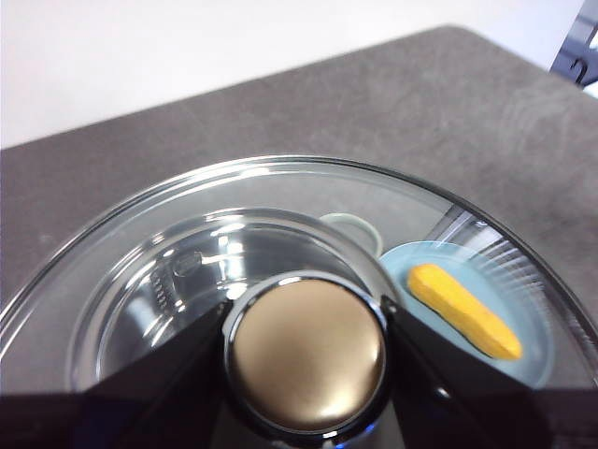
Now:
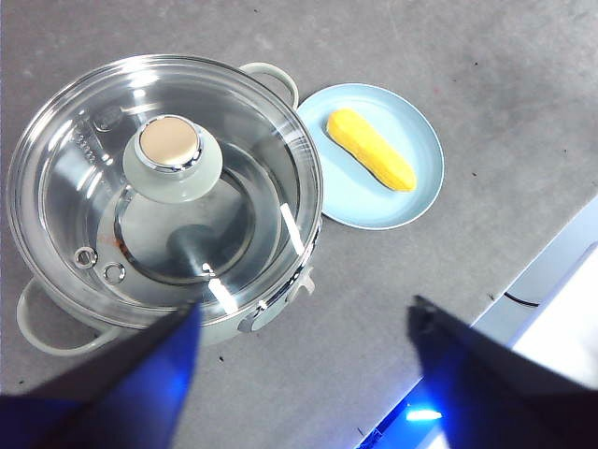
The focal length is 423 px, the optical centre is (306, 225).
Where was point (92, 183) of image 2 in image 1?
[159, 331]
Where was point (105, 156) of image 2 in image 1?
[178, 302]
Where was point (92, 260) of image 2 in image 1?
hidden
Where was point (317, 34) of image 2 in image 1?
[391, 198]
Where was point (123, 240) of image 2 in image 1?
hidden
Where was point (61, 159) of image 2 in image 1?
[135, 300]
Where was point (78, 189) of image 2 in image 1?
[145, 335]
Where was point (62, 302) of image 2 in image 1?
out of view
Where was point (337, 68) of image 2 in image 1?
[414, 228]
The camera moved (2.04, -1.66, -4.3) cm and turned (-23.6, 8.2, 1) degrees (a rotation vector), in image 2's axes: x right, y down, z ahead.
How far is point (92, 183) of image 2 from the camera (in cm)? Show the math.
Same point in image 1: (159, 331)
Lens distortion: small
Without the rotation = (159, 331) rotated by (23.6, -8.2, -1) degrees = (90, 158)
Shift in y = 158 - 183 = -25 px
Pixels from centre = 158 - 225 = -67 px
Depth = (focal length * move down - pixels from centre * move ahead) / shift = (423 * (-1.66) - (-67) * (-4.3)) / (-25) = (-702.18 - 288.1) / (-25) = -990.28 / (-25) = 39.6 cm
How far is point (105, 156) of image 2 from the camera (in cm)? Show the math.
Same point in image 1: (178, 302)
Lens distortion: small
Without the rotation = (178, 302) rotated by (23.6, -8.2, -1) degrees = (106, 127)
Shift in y = 127 - 156 = -29 px
Pixels from centre = 127 - 225 = -98 px
Depth = (focal length * move down - pixels from centre * move ahead) / shift = (423 * (-1.66) - (-98) * (-4.3)) / (-29) = (-702.18 - 421.4) / (-29) = -1123.58 / (-29) = 38.7 cm
